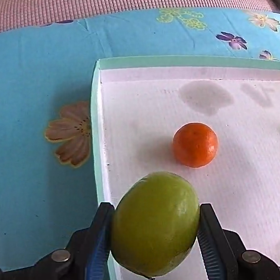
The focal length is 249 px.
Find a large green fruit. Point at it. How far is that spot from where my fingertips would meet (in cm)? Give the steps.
Where the fingertips would meet: at (152, 208), depth ≈ 13.1 cm
Large green fruit: at (154, 223), depth ≈ 9.2 cm
Forward = object depth − fingertip depth = 9.2 − 13.1 = -3.9 cm
Right of the fingertips ≈ 0.1 cm
Down from the fingertips ≈ -0.4 cm
Distance = √(forward² + right² + down²) = √((-3.9)² + 0.1² + (-0.4)²) = 3.9 cm
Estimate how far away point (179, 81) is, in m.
0.264
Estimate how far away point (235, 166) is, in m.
0.211
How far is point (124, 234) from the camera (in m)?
0.094
